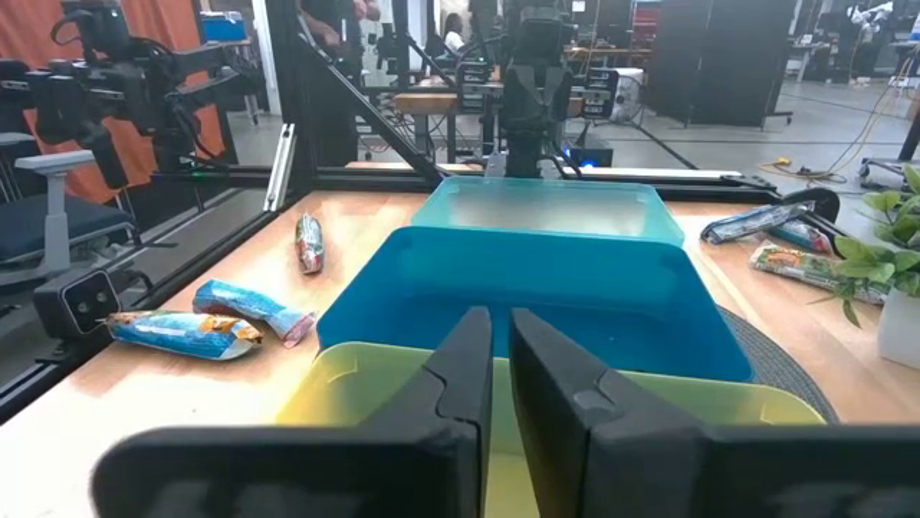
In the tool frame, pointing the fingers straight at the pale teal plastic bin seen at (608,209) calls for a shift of 14.7 centimetres right and 7.1 centimetres down.
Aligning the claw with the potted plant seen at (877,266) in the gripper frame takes 28.3 centimetres right and 6.5 centimetres down.
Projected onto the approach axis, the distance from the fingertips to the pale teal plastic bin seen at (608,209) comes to 38.0 centimetres.
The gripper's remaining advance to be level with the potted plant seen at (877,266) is 20.4 centimetres.
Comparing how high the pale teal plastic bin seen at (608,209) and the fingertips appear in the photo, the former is higher.
